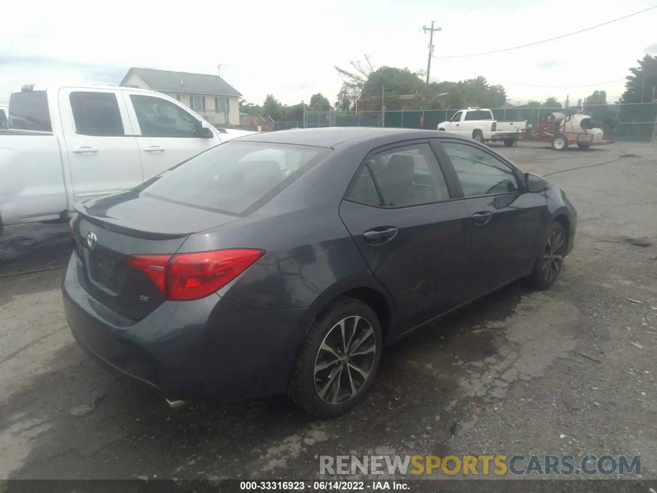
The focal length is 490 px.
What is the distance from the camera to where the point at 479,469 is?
2496 mm

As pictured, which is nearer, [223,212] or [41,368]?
[223,212]

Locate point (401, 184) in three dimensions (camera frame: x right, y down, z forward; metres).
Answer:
(0.48, -0.41, 3.26)

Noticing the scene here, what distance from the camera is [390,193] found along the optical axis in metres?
3.14

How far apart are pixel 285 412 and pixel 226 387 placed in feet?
2.20

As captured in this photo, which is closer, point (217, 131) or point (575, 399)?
point (575, 399)

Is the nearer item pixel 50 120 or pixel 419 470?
pixel 419 470

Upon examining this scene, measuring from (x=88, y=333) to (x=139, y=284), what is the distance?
0.55 meters

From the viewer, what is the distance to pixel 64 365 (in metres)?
3.45

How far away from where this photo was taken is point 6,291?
484 centimetres

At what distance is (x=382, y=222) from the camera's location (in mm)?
2951

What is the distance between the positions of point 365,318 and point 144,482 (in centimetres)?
141

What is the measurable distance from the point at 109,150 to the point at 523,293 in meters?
4.96

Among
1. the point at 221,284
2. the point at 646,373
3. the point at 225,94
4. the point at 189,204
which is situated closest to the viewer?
the point at 221,284

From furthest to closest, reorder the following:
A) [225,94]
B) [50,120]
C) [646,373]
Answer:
[225,94] > [50,120] > [646,373]

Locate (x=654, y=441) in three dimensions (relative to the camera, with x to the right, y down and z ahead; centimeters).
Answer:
(178, 106, 268)

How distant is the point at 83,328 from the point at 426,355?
7.51 ft

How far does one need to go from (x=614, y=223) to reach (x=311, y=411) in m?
6.82

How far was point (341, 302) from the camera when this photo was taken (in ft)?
8.91

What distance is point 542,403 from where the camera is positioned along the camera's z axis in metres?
3.01

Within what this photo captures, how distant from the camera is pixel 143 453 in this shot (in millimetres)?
2566

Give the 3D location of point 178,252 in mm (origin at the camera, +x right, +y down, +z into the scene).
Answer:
(-690, 28, 2258)

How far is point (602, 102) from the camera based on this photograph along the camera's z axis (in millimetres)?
43000
